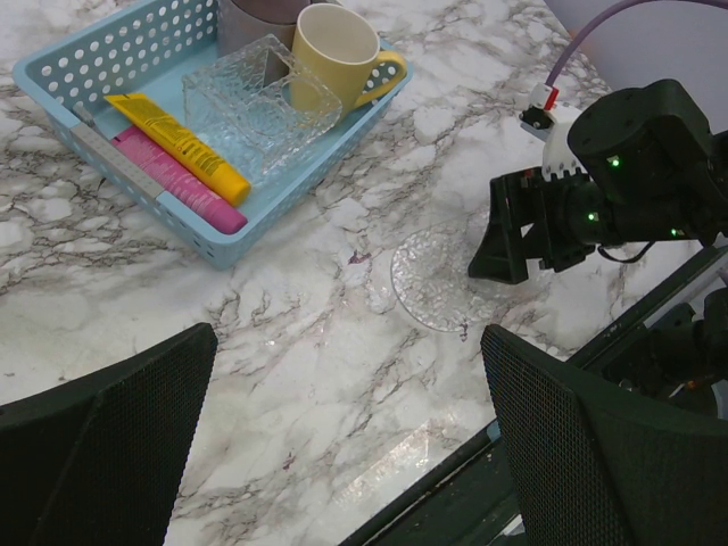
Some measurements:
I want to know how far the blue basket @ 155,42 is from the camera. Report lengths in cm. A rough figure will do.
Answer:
42 cm or so.
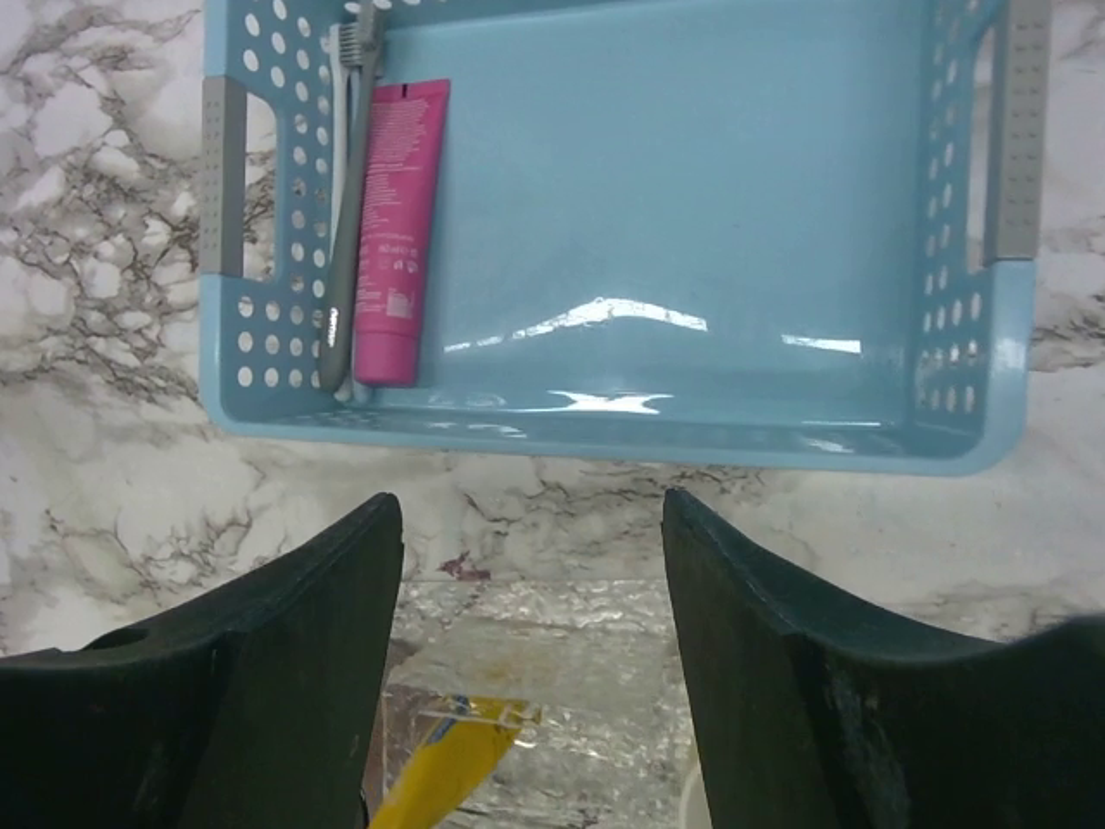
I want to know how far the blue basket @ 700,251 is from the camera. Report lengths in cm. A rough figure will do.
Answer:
30 cm or so.
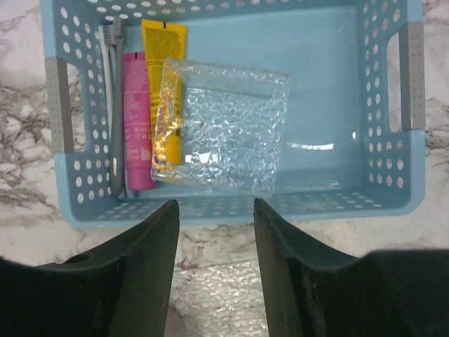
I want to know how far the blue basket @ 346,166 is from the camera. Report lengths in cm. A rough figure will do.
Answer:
29 cm or so.
